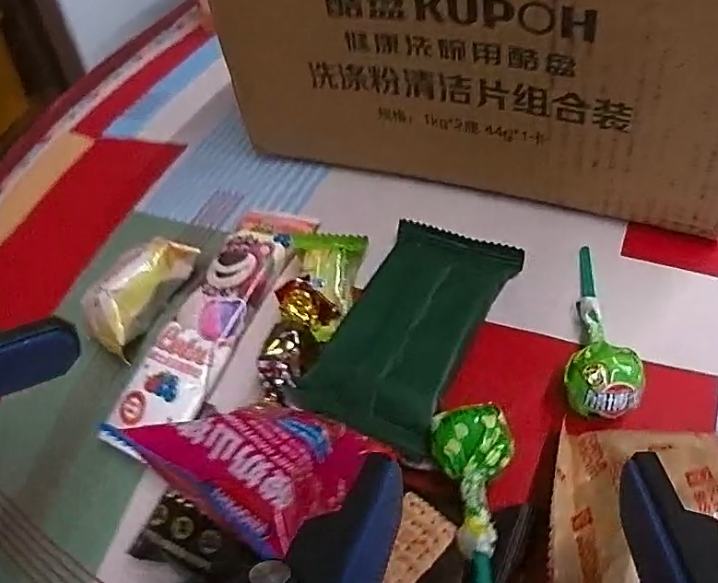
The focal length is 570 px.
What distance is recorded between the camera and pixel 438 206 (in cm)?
24.6

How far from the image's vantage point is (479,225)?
234 mm

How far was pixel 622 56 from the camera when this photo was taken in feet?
0.522

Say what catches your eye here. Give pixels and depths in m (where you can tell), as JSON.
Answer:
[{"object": "cardboard box", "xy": [502, 20], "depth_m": 0.171}, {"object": "gold packet", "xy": [700, 499]}, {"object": "green lollipop", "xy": [470, 444], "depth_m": 0.153}]

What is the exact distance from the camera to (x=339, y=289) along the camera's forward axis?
0.707 feet

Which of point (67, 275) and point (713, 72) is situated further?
point (67, 275)

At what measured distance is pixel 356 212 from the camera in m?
0.256

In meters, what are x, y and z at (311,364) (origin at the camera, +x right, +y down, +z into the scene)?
(-0.017, 0.025, 0.199)

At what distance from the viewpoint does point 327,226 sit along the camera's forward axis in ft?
0.833

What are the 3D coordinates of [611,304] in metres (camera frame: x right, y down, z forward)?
(0.093, 0.005, 0.195)

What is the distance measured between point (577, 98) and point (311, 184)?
0.451ft

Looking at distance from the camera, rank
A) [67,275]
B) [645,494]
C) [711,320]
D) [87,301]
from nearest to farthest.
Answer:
[645,494] < [711,320] < [87,301] < [67,275]

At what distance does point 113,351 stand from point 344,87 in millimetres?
145

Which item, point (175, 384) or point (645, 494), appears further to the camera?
point (175, 384)

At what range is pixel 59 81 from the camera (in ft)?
3.316

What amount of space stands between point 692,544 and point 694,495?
2.11 inches

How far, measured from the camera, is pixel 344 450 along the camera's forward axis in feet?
0.482
